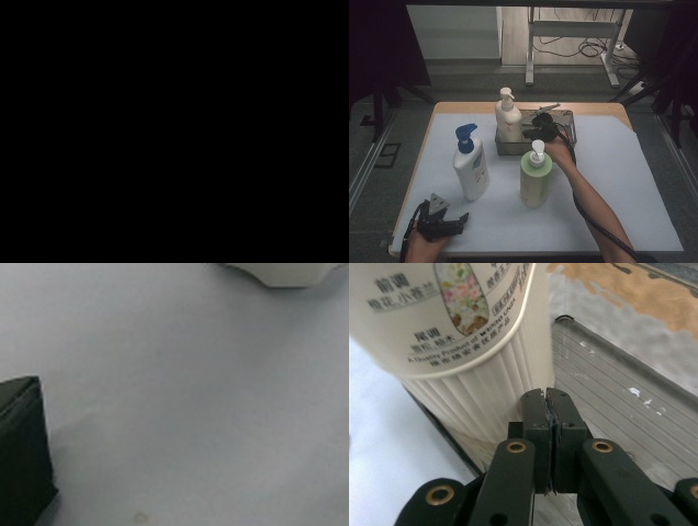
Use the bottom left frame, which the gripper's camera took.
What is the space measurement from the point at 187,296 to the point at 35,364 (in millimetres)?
42

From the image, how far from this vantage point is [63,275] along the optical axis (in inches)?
5.09

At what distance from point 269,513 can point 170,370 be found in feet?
0.135

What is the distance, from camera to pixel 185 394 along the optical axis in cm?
11.1

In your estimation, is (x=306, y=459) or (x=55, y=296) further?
(x=55, y=296)

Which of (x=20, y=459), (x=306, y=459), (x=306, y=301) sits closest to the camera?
(x=20, y=459)

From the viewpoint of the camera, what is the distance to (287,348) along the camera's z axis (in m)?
0.116

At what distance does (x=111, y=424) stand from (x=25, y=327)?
3.6cm

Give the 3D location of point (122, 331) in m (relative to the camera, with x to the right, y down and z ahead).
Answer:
(-0.013, -0.016, 0.120)

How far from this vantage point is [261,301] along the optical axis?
0.123 meters

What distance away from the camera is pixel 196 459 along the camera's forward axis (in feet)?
0.339

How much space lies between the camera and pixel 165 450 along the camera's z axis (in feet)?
0.344

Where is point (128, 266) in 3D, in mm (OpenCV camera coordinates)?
(-12, -35, 130)

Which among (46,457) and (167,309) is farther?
(167,309)

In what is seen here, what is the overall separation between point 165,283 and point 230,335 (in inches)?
0.93

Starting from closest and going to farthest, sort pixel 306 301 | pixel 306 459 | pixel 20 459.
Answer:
pixel 20 459 → pixel 306 459 → pixel 306 301

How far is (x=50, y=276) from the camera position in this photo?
0.424 feet

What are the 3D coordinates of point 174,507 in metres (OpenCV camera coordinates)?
(0.000, 0.024, 0.099)

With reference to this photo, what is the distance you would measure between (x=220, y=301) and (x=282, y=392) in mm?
30

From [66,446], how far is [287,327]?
6.1cm

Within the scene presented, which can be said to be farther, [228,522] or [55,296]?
[55,296]

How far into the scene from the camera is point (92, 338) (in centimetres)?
12.0

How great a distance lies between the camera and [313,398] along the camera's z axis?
0.357 feet
